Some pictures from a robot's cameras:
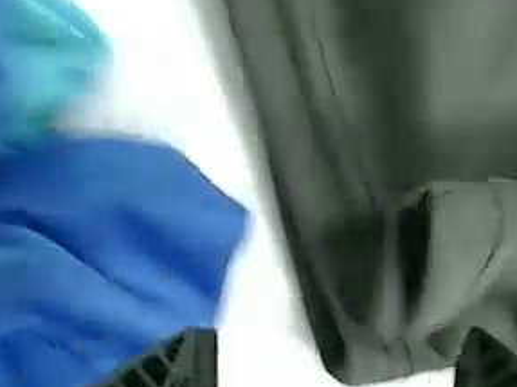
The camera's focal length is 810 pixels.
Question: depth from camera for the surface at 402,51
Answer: 18.5 centimetres.

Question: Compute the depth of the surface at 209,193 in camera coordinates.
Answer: 18.3 centimetres.

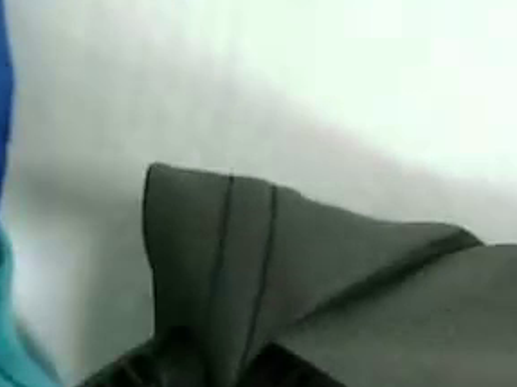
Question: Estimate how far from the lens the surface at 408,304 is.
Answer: 13.9 centimetres.

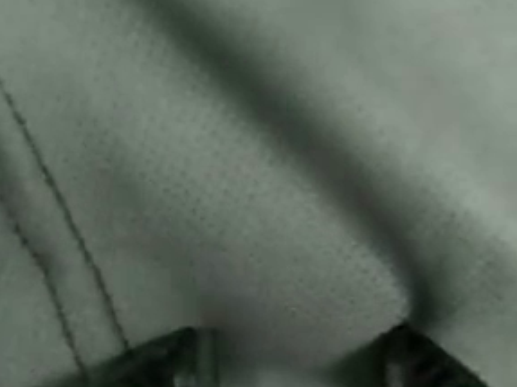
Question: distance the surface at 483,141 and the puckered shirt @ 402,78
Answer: 1.6 centimetres.

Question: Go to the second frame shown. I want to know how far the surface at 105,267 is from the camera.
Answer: 14.7 centimetres.

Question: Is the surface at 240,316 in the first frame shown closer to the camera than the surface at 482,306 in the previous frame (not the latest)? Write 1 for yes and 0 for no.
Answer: 0

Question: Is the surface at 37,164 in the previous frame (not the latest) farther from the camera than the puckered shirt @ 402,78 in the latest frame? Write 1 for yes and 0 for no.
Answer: 1

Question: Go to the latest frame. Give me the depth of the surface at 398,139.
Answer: 11.6 centimetres.

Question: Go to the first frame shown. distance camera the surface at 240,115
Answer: 19.0 centimetres.

